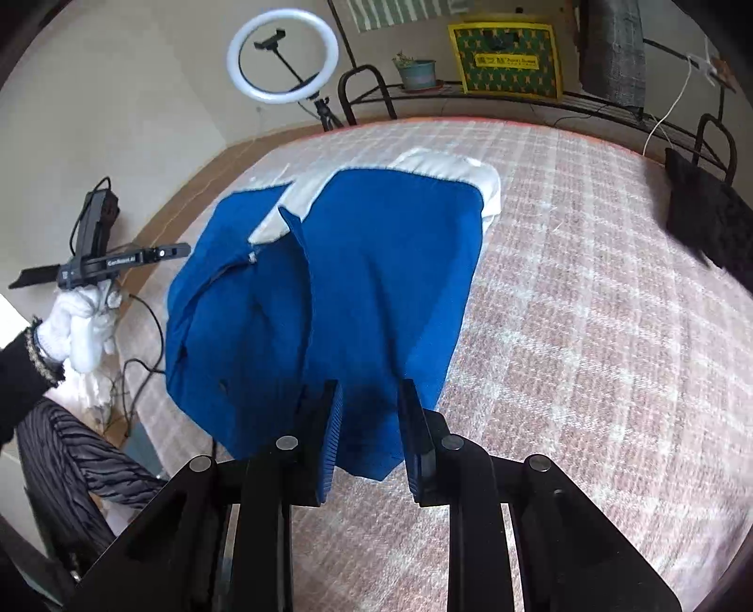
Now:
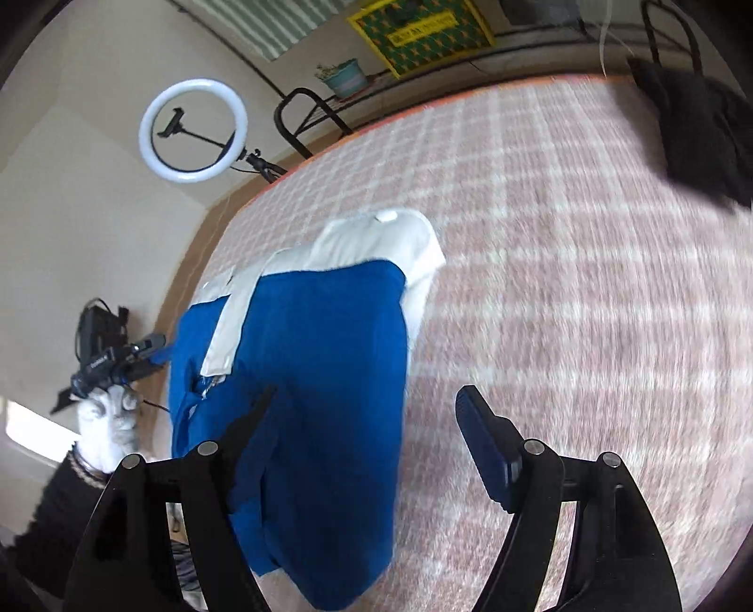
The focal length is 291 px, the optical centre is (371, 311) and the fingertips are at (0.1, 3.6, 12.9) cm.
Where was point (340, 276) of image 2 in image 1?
[427, 184]
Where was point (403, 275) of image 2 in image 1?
[482, 203]
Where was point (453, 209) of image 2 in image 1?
[511, 192]
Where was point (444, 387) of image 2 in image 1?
[493, 295]
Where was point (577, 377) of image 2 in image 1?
[588, 311]
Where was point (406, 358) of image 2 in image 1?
[477, 260]
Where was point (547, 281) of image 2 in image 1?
[573, 252]
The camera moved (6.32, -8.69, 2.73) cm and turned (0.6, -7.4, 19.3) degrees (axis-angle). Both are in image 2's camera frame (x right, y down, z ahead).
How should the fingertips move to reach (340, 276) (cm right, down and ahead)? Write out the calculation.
In image 1: (427, 184)
Lens distortion: too large to triangulate
Estimated depth ~ 18.1 cm
Right of the camera = (x - centre x) * depth / focal length = (340 - 371) * 18.1 / 291 = -1.9 cm
Down from the camera = (y - centre y) * depth / focal length = (276 - 311) * 18.1 / 291 = -2.2 cm
Offset = (right, down, depth) - fingertips = (-1.9, -2.2, 18.1) - (0.1, 3.6, 12.9) = (-2.0, -5.8, 5.2) cm
Would the fingertips close on that exact spot? no
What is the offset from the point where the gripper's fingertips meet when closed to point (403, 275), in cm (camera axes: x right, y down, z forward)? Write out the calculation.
In image 1: (482, 203)
Lens distortion: too large to triangulate
Estimated depth ~ 16.8 cm
Right of the camera = (x - centre x) * depth / focal length = (403 - 371) * 16.8 / 291 = 1.8 cm
Down from the camera = (y - centre y) * depth / focal length = (275 - 311) * 16.8 / 291 = -2.1 cm
Offset = (right, down, depth) - fingertips = (1.8, -2.1, 16.8) - (0.1, 3.6, 12.9) = (1.7, -5.7, 3.9) cm
Would the fingertips close on that exact spot? no
